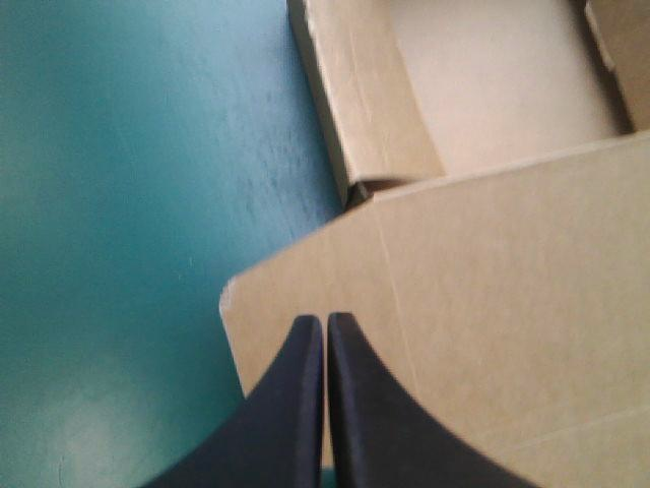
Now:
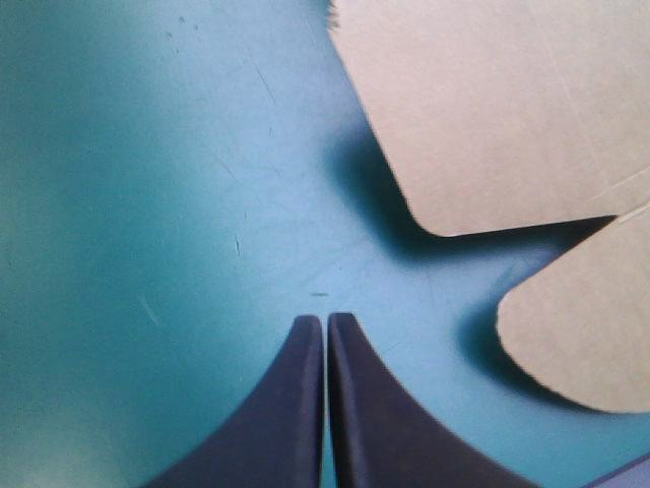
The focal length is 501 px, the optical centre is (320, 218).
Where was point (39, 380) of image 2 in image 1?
out of view
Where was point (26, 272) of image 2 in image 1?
out of view
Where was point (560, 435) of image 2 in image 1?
out of view
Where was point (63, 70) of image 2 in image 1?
[92, 322]
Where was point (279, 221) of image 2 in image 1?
hidden
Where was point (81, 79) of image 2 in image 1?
[108, 330]
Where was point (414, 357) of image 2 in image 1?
out of view
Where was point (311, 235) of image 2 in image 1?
hidden
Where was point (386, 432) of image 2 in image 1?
on the gripper
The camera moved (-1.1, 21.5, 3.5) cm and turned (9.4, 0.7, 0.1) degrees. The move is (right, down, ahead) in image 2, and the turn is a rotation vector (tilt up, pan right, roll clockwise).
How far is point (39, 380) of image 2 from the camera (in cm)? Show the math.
In image 1: out of view, so can't triangulate
Estimated depth ~ 24.3 cm
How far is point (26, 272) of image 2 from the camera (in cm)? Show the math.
In image 1: out of view, so can't triangulate
Estimated depth ~ 26.0 cm
